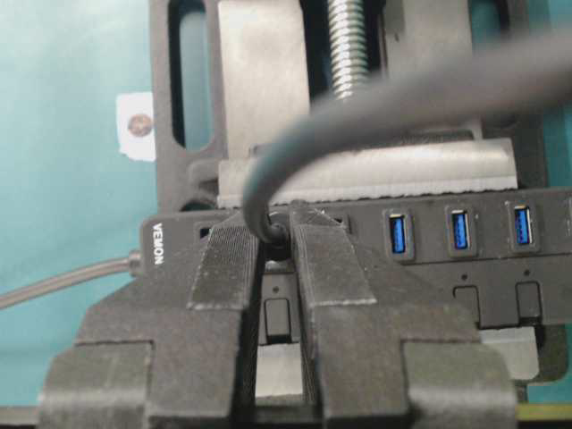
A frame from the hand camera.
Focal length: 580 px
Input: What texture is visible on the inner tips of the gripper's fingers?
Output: The fingertips bear fine parallel ridges.
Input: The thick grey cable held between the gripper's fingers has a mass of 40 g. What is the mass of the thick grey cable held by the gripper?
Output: 40 g
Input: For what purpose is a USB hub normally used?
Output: A USB hub is normally used to connect several USB devices to a single computer port.
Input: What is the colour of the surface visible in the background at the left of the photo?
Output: The background surface is teal.
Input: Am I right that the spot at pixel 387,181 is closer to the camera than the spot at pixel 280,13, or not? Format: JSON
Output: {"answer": true}
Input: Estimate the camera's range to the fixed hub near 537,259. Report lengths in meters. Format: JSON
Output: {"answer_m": 0.192}
